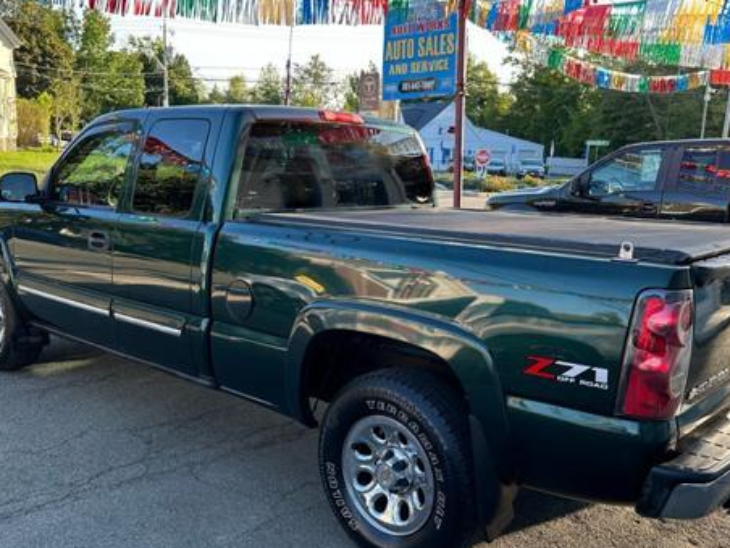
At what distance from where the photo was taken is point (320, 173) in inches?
164

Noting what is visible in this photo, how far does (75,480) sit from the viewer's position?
3.63 m

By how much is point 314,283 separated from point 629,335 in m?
1.39

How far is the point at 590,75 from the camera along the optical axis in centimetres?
1584

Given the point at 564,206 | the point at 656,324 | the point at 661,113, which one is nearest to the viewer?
the point at 656,324

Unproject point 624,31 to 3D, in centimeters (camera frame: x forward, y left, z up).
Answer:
(999, -366, 341)

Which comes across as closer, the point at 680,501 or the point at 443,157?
the point at 680,501

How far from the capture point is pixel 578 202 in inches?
332

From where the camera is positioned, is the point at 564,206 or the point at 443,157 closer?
the point at 564,206

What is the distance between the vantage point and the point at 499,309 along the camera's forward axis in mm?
2518

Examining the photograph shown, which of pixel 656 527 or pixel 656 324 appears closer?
pixel 656 324

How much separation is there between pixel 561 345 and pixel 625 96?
62.6 meters

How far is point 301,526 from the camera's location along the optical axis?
3.25 m

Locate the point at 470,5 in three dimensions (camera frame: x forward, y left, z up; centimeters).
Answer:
(940, -140, 354)

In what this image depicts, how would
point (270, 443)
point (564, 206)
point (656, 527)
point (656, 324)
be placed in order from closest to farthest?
point (656, 324)
point (656, 527)
point (270, 443)
point (564, 206)

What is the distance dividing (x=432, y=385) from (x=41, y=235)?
3.14 metres

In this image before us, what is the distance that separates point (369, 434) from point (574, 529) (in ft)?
3.66

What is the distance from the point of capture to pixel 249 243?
11.1 feet

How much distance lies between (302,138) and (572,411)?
227cm

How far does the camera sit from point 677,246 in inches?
98.1

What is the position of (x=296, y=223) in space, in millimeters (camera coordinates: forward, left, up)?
(3318, 318, 232)

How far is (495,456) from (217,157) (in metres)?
2.06

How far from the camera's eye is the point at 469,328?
8.56 feet
